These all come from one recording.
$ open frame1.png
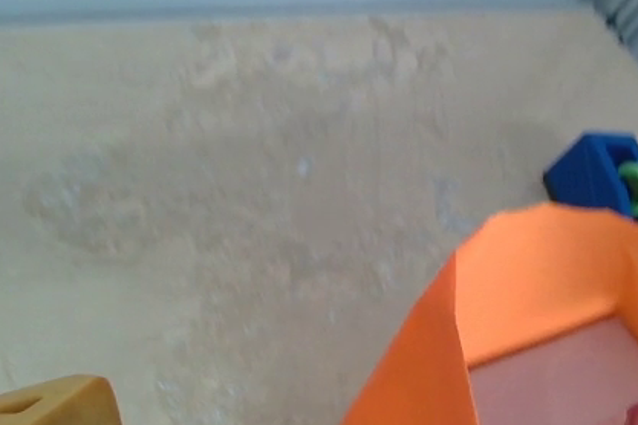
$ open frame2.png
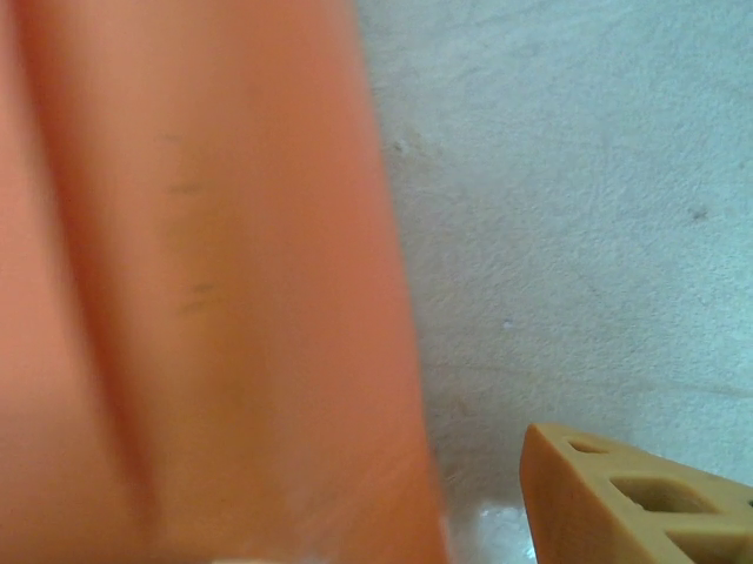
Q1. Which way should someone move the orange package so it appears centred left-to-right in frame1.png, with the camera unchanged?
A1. left

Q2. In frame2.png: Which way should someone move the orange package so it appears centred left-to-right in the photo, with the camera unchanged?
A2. right

